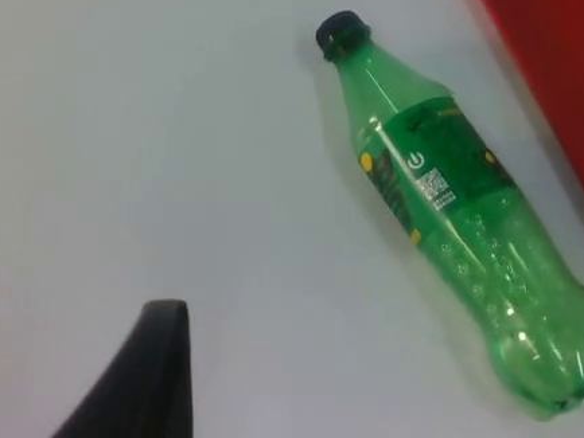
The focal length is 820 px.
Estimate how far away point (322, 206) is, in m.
0.47
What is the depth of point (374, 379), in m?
0.41
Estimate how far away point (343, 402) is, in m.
0.41
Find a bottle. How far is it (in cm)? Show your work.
Position in the image: (557, 343)
Edges: (416, 243), (508, 174)
Size in pixels = sqrt((508 - 416)**2 + (243 - 174)**2) = 115 px
Physical size ~ 5.7 cm
Distance from the camera = focal length * physical size / size in pixels = 820 * 5.7 / 115 = 40.6 cm
